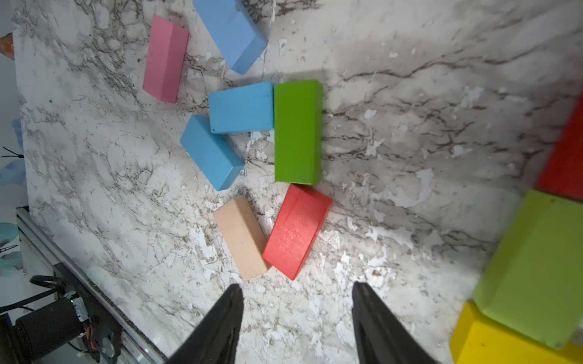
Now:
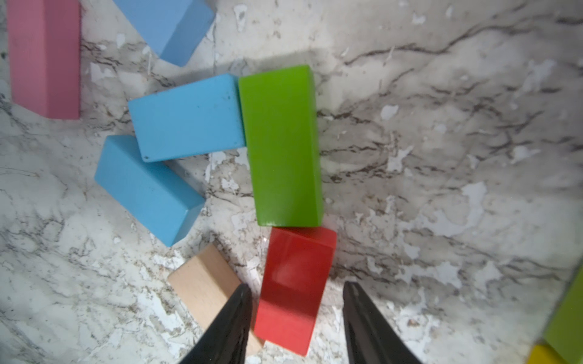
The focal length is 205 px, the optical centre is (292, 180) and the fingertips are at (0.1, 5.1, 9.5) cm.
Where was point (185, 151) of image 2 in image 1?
[236, 128]
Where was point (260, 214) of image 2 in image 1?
[276, 173]
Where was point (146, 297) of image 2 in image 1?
[195, 231]
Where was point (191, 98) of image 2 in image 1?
[244, 95]
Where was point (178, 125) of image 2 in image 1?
[235, 111]
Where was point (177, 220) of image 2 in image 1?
[225, 173]
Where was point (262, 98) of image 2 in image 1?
[287, 99]
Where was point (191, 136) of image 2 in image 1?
[241, 119]
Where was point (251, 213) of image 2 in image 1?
[272, 177]
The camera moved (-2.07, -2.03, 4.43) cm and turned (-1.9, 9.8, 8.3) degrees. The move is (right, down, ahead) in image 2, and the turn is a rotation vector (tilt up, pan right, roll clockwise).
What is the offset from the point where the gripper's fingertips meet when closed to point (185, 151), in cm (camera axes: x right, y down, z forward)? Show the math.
In image 1: (236, 128)
Lens distortion: small, but non-square pixels can throw off triangulation
Estimated depth ≈ 9.6 cm
Right of the camera = (x - centre x) × depth / focal length = (185 - 292) × 9.6 / 205 = -5.0 cm
Down from the camera = (y - centre y) × depth / focal length = (151 - 180) × 9.6 / 205 = -1.4 cm
From the fingertips = (right, down, depth) - fingertips = (-5.0, -1.4, 9.6) - (0.1, 5.1, 9.5) = (-5.1, -6.5, 0.1) cm
Is that point where the fingertips would close? no
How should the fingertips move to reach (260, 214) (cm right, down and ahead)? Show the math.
In image 1: (276, 173)
Lens distortion: small, but non-square pixels can throw off triangulation
Estimated depth ≈ 9.2 cm
Right of the camera = (x - centre x) × depth / focal length = (260 - 292) × 9.2 / 205 = -1.4 cm
Down from the camera = (y - centre y) × depth / focal length = (214 - 180) × 9.2 / 205 = 1.5 cm
From the fingertips = (right, down, depth) - fingertips = (-1.4, 1.5, 9.2) - (0.1, 5.1, 9.5) = (-1.5, -3.6, -0.3) cm
Is that point where the fingertips would close? no
